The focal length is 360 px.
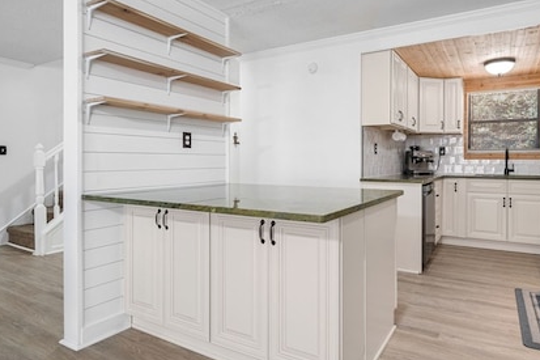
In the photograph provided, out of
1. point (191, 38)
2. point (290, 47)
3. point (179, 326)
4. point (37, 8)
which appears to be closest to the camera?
point (179, 326)

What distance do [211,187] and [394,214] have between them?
1.44m

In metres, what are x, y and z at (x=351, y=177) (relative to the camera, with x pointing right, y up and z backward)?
(0.90, 0.03, -3.81)

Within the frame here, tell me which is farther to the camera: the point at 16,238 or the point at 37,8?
the point at 16,238

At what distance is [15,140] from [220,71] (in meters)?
3.67

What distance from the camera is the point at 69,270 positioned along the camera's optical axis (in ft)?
7.90

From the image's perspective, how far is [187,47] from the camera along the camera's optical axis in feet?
9.80

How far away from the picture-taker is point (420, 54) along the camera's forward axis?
365 cm

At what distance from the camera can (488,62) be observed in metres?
3.63

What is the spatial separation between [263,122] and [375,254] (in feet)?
9.09

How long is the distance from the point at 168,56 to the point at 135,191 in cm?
106

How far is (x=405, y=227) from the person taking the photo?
11.4ft

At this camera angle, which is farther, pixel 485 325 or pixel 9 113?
pixel 9 113

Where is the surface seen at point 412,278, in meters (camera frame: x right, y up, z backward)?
(1.37, -0.93, -3.29)

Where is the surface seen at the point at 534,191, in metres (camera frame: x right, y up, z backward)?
(3.07, -0.14, -3.78)

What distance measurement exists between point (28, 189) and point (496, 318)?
234 inches

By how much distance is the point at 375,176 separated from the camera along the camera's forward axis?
4.03 meters

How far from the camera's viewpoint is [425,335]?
7.34 ft

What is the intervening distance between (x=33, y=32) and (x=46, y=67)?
5.11 feet

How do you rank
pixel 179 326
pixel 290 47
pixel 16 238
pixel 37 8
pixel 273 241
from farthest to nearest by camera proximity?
pixel 16 238
pixel 290 47
pixel 37 8
pixel 179 326
pixel 273 241

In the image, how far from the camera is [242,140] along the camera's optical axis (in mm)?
4612

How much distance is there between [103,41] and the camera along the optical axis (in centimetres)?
245

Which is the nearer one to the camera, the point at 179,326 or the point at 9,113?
the point at 179,326
